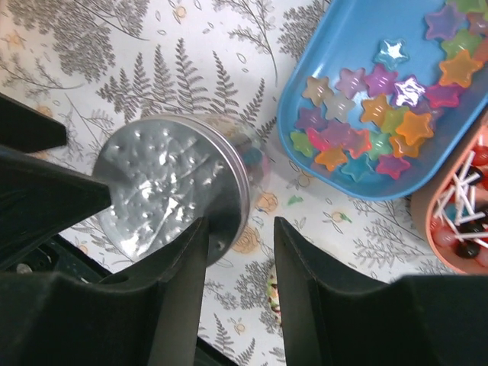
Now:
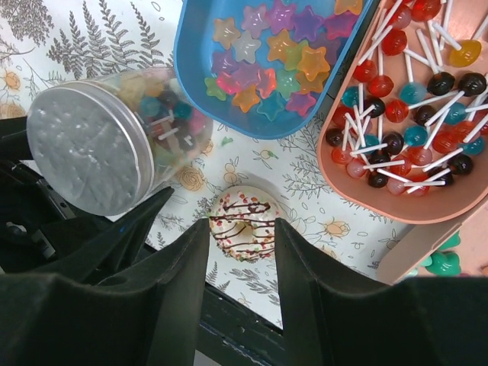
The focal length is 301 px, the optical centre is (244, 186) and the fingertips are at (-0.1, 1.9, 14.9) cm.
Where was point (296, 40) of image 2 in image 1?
[395, 105]
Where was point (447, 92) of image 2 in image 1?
out of view
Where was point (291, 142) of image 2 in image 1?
[369, 206]
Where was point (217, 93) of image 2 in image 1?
[304, 149]
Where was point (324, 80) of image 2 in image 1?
[420, 145]
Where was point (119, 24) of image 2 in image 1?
[194, 70]
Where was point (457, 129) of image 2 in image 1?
out of view
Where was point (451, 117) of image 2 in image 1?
out of view
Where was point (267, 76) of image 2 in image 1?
[360, 137]
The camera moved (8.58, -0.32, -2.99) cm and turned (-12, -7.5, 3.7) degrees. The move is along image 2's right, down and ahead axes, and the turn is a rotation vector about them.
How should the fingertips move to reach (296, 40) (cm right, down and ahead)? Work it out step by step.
In image 1: (395, 105)
Lens distortion: small
Without the rotation = (395, 105) rotated by (12, 7.5, -3.7) degrees = (457, 9)
Disparity in x = 457 - 296 = 161 px
Pixels from centre = 457 - 244 = 213 px
Depth = (focal length * move right - pixels from centre * move ahead) / disparity = (301 * 8.58 - 213 * (-2.99)) / 161 = (2582.58 - (-636.87)) / 161 = 3219.45 / 161 = 20.0 cm
Right of the camera = (x - centre x) * depth / focal length = (296 - 244) * 20.0 / 301 = 3.5 cm
Down from the camera = (y - centre y) * depth / focal length = (40 - 186) * 20.0 / 301 = -9.7 cm
Offset = (right, down, depth) - fingertips = (3.5, -9.7, 20.0) - (-0.1, 1.9, 14.9) = (3.6, -11.6, 5.1) cm
Between the fingers? no
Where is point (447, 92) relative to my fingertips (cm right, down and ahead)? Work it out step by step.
In image 1: out of view, so can't triangulate
Estimated depth: about 17.9 cm
Right of the camera: about 12.3 cm
Down from the camera: about -5.7 cm
Offset = (right, down, depth) - fingertips = (12.3, -5.7, 17.9) - (-0.1, 1.9, 14.9) = (12.4, -7.6, 3.0) cm
Between the fingers? no
